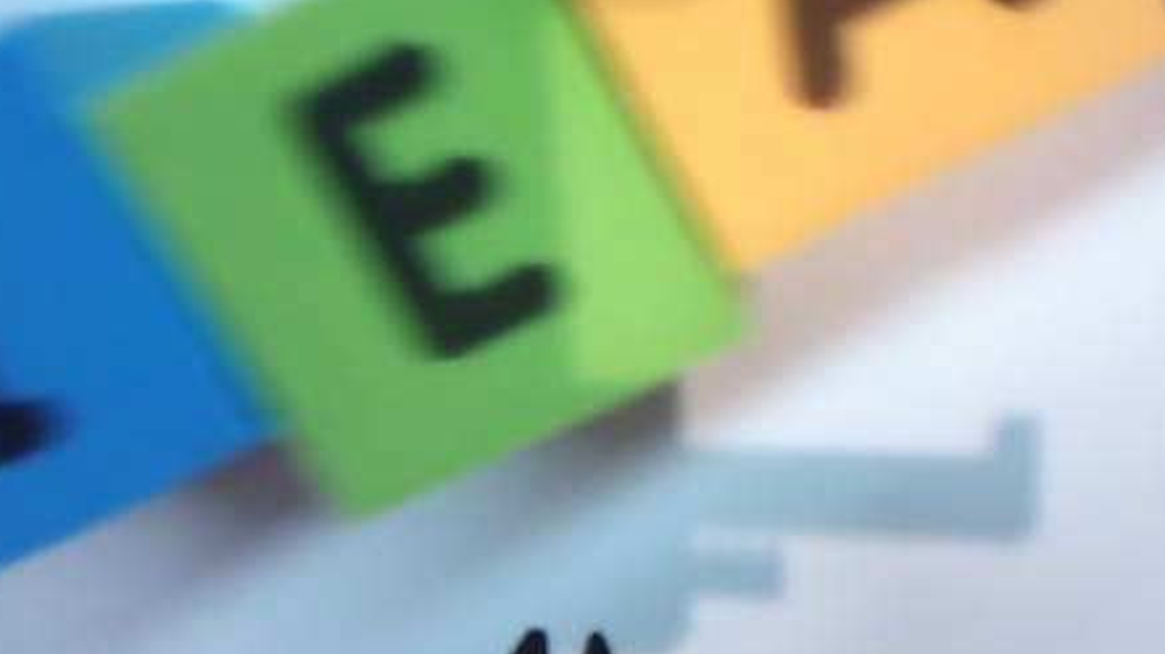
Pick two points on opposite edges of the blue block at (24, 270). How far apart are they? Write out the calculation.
True size ~ 5.5 cm
Endpoints: (2, 31), (51, 541)
Apparent size = sqrt((51 - 2)**2 + (541 - 31)**2) = 512 px
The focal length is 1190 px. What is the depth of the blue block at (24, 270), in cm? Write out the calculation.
Distance = focal length * true size / apparent size = 1190 * 5.5 / 512 = 12.8 cm
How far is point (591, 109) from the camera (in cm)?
11.7
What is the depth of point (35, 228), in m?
0.12
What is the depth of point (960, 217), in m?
0.17
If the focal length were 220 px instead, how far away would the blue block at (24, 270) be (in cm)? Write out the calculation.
Distance = focal length * true size / apparent size = 220 * 5.5 / 512 = 2.4 cm
